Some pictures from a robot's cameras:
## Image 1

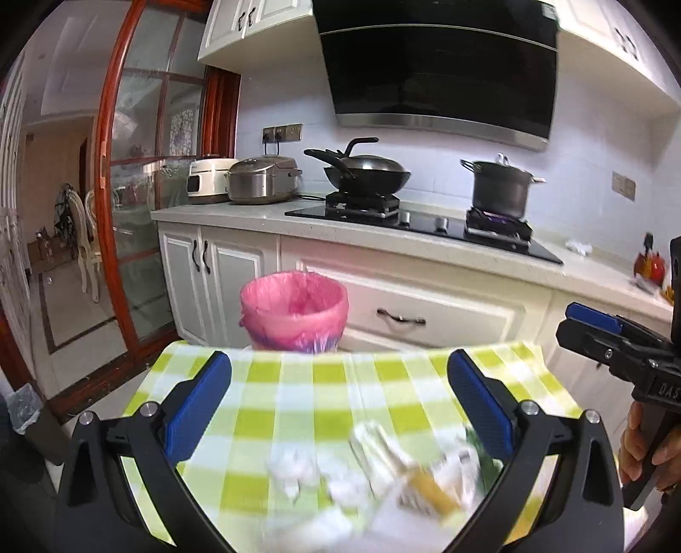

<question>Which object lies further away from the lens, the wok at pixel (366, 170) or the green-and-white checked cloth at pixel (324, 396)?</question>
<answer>wok</answer>
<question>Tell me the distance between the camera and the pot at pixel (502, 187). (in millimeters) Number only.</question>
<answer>617</answer>
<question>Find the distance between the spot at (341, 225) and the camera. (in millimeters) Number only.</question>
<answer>639</answer>
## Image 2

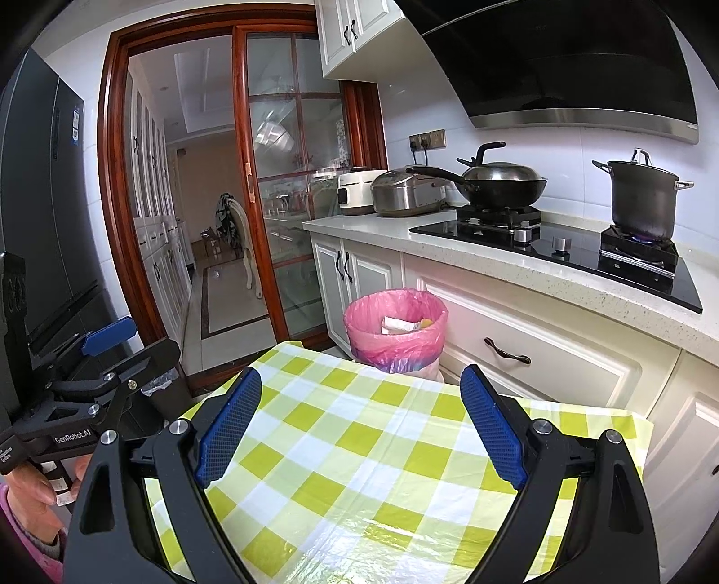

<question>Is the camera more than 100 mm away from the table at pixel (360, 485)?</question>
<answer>Yes.</answer>
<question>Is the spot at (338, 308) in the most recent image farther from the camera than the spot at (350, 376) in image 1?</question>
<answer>Yes.</answer>
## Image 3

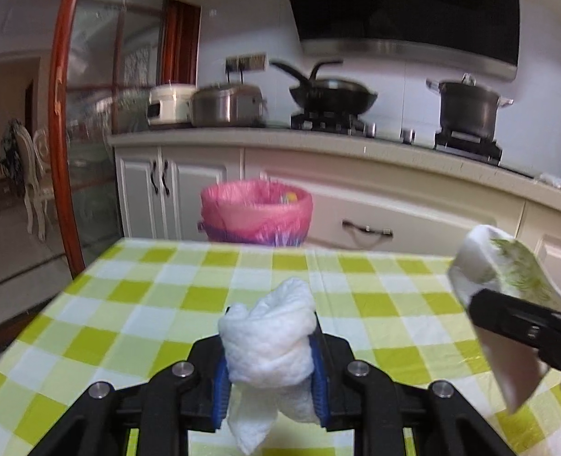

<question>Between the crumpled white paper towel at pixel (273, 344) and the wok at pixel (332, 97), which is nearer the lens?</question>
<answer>crumpled white paper towel</answer>
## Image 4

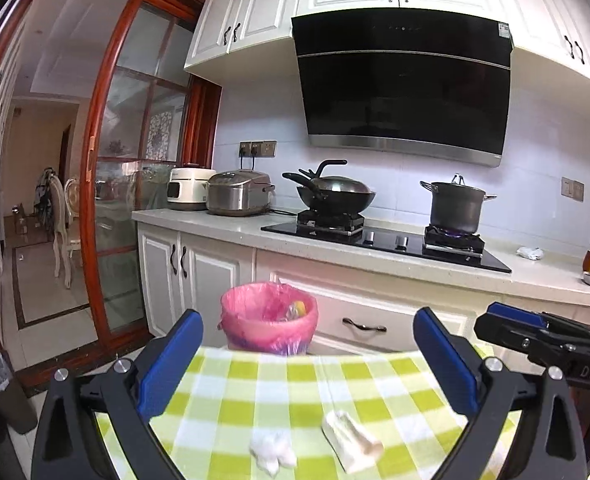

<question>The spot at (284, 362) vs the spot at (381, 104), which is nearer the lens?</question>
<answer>spot at (284, 362)</answer>
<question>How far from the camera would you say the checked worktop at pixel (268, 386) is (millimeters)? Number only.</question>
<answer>410</answer>
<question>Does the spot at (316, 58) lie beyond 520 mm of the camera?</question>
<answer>Yes.</answer>
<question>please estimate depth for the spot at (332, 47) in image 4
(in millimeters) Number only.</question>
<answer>826</answer>
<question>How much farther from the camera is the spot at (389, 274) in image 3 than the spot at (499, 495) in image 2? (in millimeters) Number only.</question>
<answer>181</answer>
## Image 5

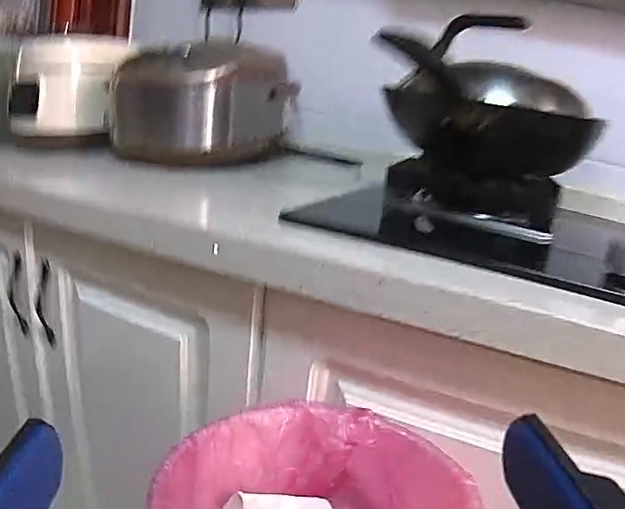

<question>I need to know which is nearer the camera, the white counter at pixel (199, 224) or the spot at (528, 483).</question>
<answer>spot at (528, 483)</answer>
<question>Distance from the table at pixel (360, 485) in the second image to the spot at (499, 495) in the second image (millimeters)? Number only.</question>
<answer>188</answer>
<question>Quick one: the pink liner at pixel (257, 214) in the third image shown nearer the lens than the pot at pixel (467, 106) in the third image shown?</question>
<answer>Yes.</answer>
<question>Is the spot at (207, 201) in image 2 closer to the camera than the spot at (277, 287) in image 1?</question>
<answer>No.</answer>
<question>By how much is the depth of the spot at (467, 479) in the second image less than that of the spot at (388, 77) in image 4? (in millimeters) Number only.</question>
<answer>525</answer>
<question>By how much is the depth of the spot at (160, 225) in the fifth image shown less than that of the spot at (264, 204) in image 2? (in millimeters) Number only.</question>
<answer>882</answer>
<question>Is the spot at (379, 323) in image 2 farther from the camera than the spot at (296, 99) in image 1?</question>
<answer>No.</answer>
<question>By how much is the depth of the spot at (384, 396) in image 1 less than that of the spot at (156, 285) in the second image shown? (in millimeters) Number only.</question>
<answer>1148</answer>
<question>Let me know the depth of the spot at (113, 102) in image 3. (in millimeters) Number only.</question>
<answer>1204</answer>
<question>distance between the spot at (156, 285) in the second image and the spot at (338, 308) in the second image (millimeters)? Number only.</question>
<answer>1318</answer>
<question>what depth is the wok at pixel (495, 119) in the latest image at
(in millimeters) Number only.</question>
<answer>537</answer>
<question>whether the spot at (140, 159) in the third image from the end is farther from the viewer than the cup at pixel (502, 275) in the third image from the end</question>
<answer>Yes.</answer>
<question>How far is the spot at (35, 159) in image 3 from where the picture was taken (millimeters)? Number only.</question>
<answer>1681</answer>
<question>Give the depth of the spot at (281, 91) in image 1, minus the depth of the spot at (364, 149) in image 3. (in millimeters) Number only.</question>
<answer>549</answer>
